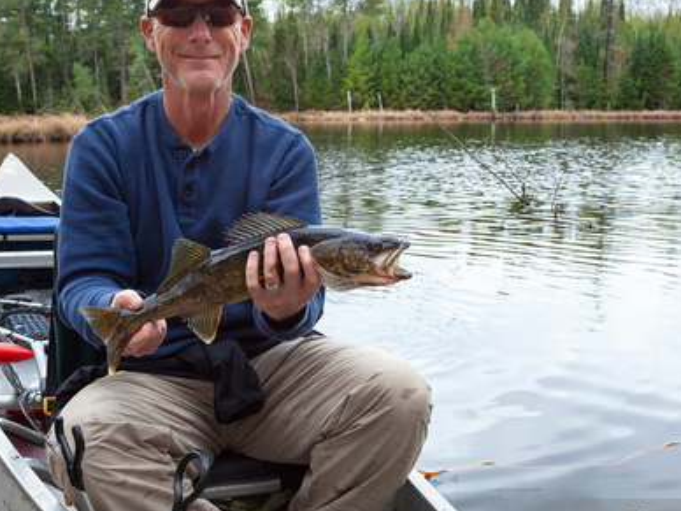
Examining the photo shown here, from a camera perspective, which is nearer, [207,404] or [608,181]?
[207,404]

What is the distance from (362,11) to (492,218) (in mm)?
67846

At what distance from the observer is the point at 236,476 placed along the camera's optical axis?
114 inches

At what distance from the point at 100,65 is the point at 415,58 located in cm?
2657

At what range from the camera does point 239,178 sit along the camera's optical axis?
3.09m

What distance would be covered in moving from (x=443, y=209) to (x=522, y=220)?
70.7 inches

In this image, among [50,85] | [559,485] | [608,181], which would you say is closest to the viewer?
[559,485]

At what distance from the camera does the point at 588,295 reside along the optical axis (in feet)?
31.6

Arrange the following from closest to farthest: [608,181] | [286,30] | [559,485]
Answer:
[559,485]
[608,181]
[286,30]

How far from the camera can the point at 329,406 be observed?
2778 millimetres

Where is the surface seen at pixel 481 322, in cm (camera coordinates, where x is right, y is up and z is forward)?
(142, -68, 856)

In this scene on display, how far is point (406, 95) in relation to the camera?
72178 millimetres

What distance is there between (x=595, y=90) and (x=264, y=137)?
7472 cm

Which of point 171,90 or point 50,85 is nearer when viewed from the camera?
point 171,90

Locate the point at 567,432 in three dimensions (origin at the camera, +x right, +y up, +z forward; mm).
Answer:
(1570, -1230, 5875)

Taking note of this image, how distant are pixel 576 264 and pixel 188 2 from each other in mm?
9282

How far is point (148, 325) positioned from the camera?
2.65m

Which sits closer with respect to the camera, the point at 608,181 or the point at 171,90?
the point at 171,90

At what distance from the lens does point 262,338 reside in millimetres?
3094

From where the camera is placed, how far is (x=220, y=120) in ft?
10.3

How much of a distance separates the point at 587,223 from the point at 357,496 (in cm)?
1294

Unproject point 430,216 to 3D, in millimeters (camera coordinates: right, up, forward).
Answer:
(1669, 711, 15800)

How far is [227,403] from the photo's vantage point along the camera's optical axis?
9.16 feet
